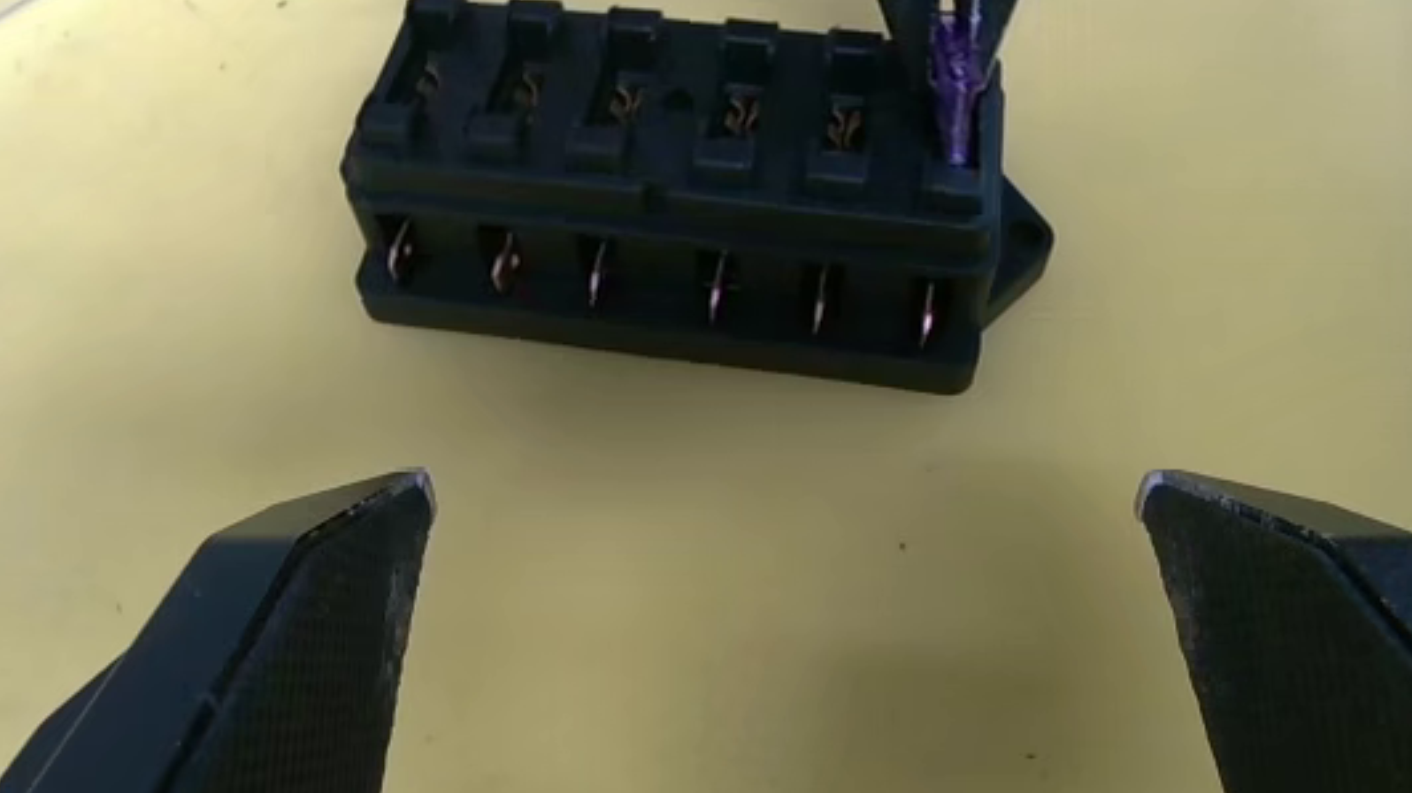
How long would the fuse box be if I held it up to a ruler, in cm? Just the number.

10.0

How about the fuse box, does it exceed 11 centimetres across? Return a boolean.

false

